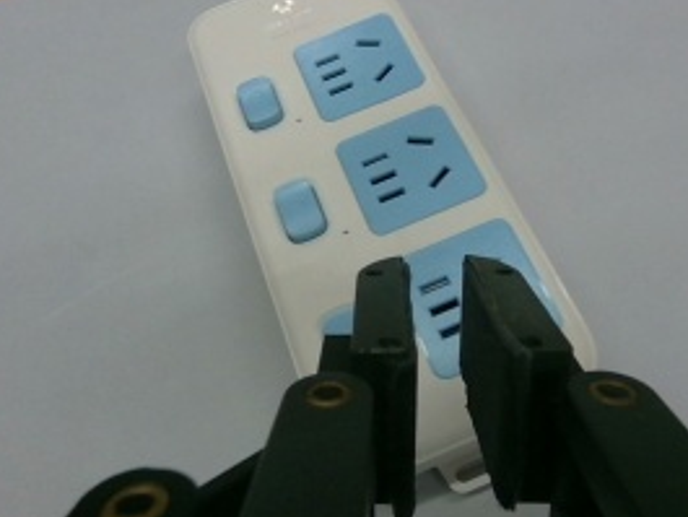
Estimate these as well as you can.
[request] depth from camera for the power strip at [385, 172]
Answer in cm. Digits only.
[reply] 16.0
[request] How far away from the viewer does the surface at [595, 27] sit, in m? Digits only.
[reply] 0.206
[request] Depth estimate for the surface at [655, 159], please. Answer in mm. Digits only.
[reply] 178
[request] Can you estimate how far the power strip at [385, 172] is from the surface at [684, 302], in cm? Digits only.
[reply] 9.6
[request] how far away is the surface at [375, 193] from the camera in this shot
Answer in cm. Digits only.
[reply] 15.8
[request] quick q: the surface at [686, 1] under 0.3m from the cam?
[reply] yes
